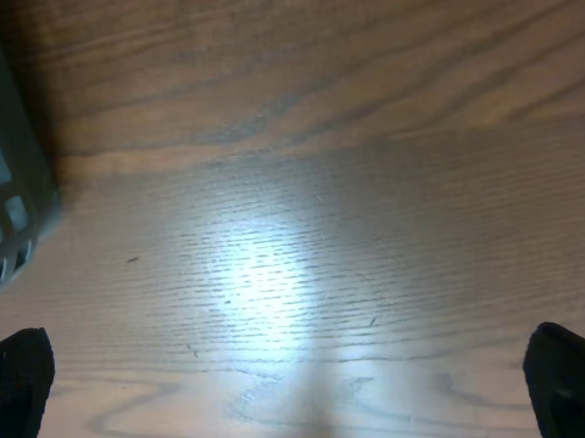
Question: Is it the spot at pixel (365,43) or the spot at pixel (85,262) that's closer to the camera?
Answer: It looks like the spot at pixel (365,43) is nearer.

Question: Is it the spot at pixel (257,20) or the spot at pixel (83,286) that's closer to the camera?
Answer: It looks like the spot at pixel (257,20) is nearer.

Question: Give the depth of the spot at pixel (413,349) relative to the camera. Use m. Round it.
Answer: The depth is 0.29 m.

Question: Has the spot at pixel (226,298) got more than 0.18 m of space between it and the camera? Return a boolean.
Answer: True

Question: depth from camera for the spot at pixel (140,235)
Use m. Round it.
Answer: Around 0.28 m.

